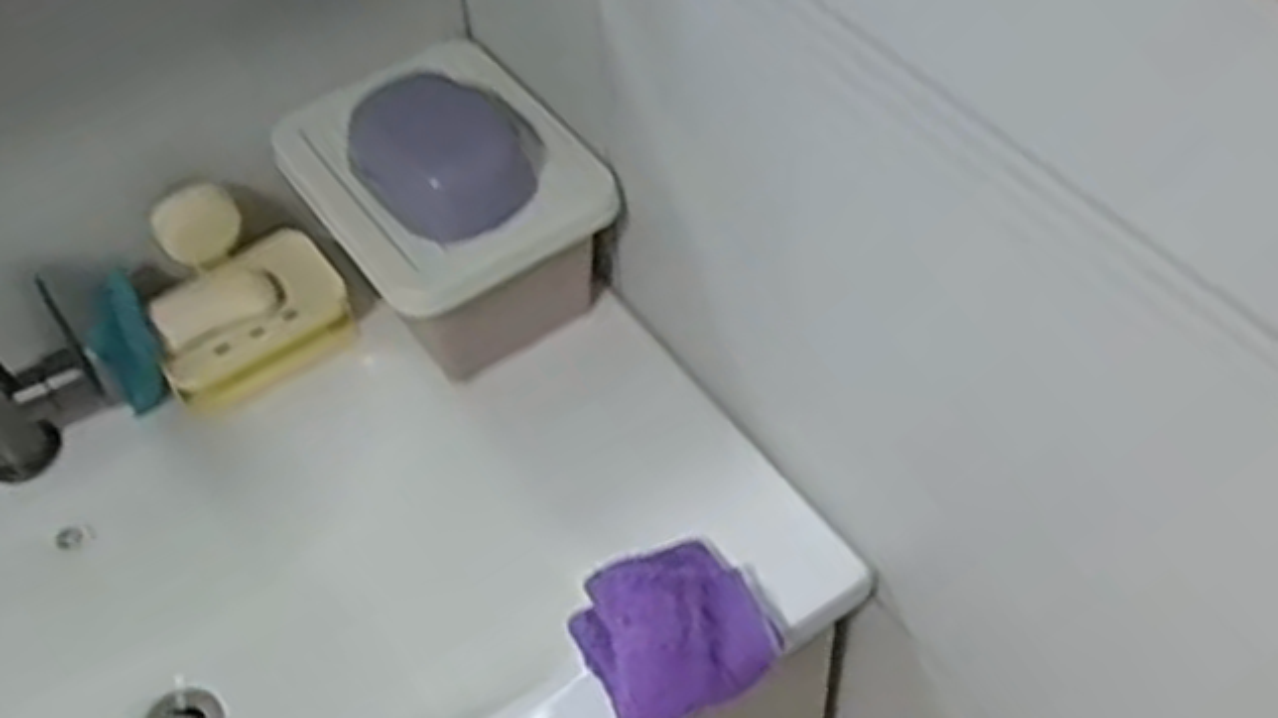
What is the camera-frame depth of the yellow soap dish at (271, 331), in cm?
93.0
